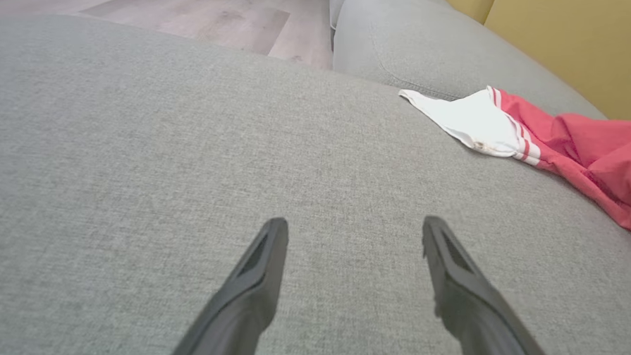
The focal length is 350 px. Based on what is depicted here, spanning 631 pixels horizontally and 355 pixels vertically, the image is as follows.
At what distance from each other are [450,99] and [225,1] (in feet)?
6.087

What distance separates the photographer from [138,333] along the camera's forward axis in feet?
0.411

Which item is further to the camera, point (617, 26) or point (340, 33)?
point (340, 33)

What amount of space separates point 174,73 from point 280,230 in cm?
23.6

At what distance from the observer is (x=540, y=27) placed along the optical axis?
106.8cm

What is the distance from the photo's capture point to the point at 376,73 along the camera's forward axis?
618 millimetres

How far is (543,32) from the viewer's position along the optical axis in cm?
104.7

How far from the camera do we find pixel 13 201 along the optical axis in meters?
0.159

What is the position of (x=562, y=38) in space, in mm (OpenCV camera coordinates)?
(719, -410, 948)

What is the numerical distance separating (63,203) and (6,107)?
0.315 ft

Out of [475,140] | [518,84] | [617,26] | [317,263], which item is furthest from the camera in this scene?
[617,26]

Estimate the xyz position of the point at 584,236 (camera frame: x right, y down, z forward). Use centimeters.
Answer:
(18.3, 4.0, 21.2)

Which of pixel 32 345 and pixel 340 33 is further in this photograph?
pixel 340 33

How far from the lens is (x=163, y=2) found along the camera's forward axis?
176.7cm

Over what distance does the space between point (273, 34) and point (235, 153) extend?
5.553 ft

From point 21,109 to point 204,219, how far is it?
0.137 meters

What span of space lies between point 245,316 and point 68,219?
12.4cm

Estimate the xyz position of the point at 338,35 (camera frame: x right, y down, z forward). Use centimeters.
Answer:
(8.3, -48.9, 122.4)

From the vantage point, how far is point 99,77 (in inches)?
10.27

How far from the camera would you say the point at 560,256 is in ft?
0.632

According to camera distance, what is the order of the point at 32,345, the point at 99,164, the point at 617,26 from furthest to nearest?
the point at 617,26
the point at 99,164
the point at 32,345

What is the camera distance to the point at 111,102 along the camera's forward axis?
234 mm
